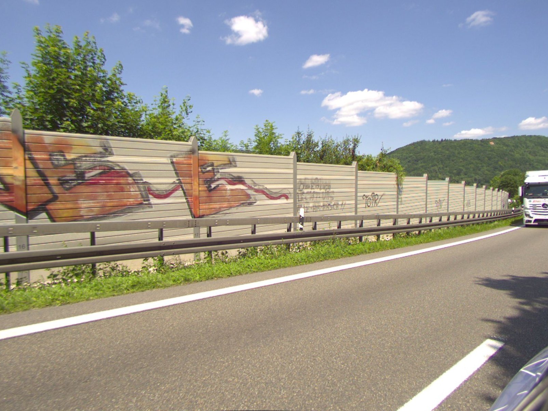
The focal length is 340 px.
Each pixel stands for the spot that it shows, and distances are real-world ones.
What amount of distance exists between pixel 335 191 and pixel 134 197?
8.13 metres

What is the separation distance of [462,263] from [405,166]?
30.5ft

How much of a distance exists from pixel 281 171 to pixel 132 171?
16.7 ft

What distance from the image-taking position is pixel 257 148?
14115mm

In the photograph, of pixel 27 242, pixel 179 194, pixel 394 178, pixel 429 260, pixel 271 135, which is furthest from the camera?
pixel 394 178

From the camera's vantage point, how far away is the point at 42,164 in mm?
6789

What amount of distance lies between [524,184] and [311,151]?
18189mm

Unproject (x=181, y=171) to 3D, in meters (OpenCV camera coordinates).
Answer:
(-2.47, -0.87, 8.96)

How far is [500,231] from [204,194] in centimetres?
1804

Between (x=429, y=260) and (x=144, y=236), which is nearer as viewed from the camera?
(x=144, y=236)

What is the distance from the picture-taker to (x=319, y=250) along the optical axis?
9.89 metres

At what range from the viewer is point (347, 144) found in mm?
18375

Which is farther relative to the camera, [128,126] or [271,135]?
[271,135]

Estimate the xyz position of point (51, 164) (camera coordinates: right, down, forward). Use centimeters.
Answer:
(-465, -82, 689)

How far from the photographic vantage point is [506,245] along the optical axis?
43.6 feet

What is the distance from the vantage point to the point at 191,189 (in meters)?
9.18

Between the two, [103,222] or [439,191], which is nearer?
[103,222]

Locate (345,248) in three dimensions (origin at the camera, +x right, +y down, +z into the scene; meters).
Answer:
(2.17, 1.28, 10.60)

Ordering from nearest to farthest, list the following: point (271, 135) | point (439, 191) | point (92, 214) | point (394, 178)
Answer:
point (92, 214)
point (271, 135)
point (394, 178)
point (439, 191)

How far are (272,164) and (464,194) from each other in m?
20.7

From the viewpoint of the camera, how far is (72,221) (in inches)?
284

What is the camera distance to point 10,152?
21.0 ft

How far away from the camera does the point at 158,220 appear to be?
7.07 meters
